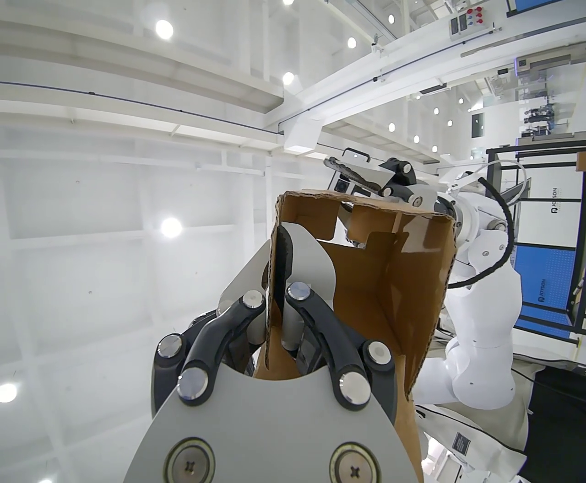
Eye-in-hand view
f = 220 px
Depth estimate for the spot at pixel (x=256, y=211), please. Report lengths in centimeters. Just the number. 547.6
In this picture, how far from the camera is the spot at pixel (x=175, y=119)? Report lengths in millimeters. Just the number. 3754
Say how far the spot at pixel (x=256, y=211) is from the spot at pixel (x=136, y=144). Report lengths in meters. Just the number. 2.758
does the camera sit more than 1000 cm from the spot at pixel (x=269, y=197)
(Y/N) N.
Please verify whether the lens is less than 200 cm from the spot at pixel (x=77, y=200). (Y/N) N.
